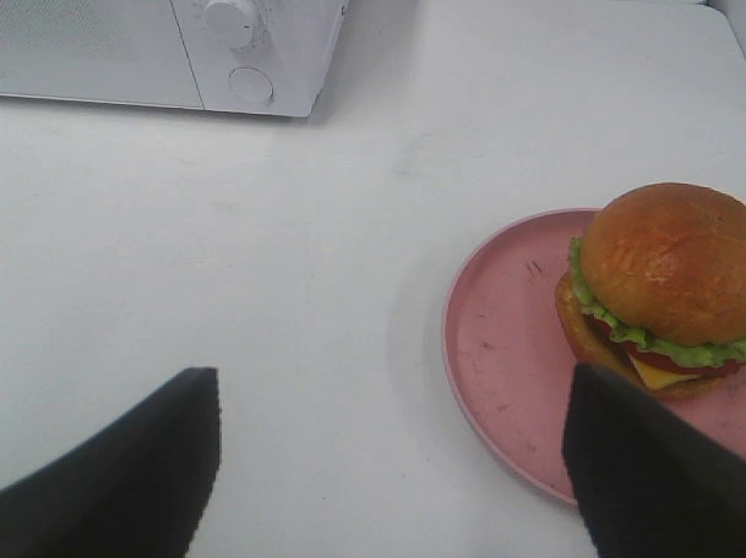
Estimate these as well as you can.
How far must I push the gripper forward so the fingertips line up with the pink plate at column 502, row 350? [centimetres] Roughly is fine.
Around 23 centimetres
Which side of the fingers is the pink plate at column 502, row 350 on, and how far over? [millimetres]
74 millimetres right
